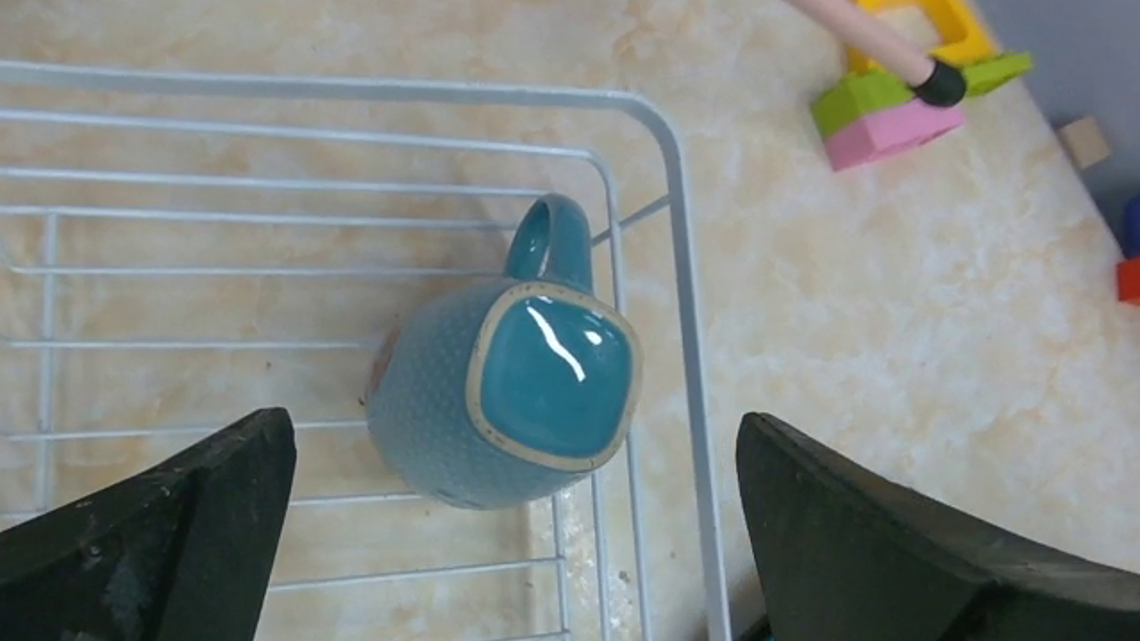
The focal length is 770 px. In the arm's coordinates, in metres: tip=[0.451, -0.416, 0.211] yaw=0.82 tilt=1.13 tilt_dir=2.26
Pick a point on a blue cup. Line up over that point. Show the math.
Blue cup: pixel (526, 379)
Going straight down, the gripper lands at: (427, 468)
Offset right in the picture ≈ 0.021 m
Offset up in the picture ≈ 0.022 m
Picture right, in the arm's axes = (cos(yaw), sin(yaw)) = (cos(0.82), sin(0.82)) = (0.682, 0.731)
Picture up, in the arm's axes = (-sin(yaw), cos(yaw)) = (-0.731, 0.682)
Move = offset right × picture right + offset up × picture up = 0.021 × (0.682, 0.731) + 0.022 × (-0.731, 0.682) = (-0.002, 0.030) m
Target = tip + move = (0.451, -0.416) + (-0.002, 0.030) = (0.449, -0.386) m
Length of the move = √((-0.002)² + 0.030²) = 0.030 m
Lined up before the move (within 0.02 m)? 0.030 ≥ 0.02, so no
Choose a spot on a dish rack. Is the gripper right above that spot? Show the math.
Dish rack: pixel (687, 316)
Going straight down, the gripper lands at: (427, 468)
Offset right in the picture ≈ 0.080 m
Offset up in the picture ≈ 0.049 m
Picture right, in the arm's axes = (cos(yaw), sin(yaw)) = (cos(0.82), sin(0.82)) = (0.682, 0.731)
Picture up, in the arm's axes = (-sin(yaw), cos(yaw)) = (-0.731, 0.682)
Move = offset right × picture right + offset up × picture up = 0.080 × (0.682, 0.731) + 0.049 × (-0.731, 0.682) = (0.019, 0.092) m
Target = tip + move = (0.451, -0.416) + (0.019, 0.092) = (0.470, -0.324) m
Length of the move = √(0.019² + 0.092²) = 0.094 m
Lined up (within 0.02 m)? 0.094 ≥ 0.02, so no
